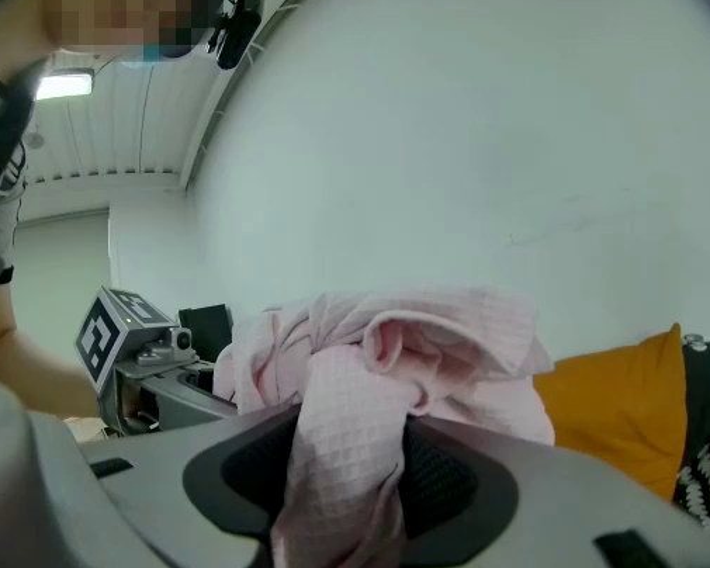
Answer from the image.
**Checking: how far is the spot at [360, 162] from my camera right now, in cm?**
66.9 cm.

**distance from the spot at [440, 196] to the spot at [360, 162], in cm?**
31.3 cm.

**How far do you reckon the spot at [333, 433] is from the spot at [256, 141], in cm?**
155.2 cm.

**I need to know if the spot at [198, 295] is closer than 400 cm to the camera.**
Yep.

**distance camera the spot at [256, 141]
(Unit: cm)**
113.0 cm.

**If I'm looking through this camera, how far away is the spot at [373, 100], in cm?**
60.0 cm.

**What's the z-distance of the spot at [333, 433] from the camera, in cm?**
6.9 cm.

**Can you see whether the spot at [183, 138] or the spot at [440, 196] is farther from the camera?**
The spot at [183, 138].

